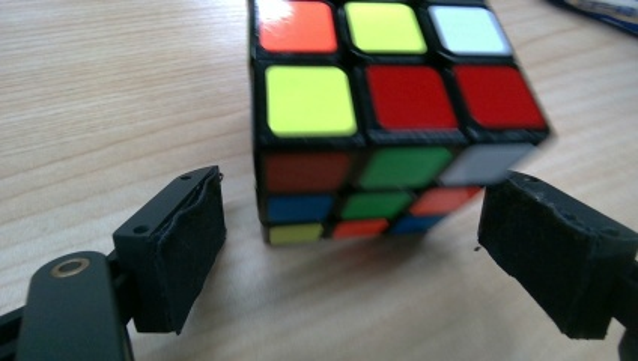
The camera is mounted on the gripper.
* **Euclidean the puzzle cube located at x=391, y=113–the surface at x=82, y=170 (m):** 0.10
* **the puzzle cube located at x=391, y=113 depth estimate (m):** 0.06
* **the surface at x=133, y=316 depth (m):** 0.06
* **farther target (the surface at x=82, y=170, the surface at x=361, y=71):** surface at x=82, y=170
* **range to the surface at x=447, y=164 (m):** 0.07
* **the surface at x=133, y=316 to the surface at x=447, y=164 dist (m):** 0.07
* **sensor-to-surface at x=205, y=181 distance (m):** 0.08
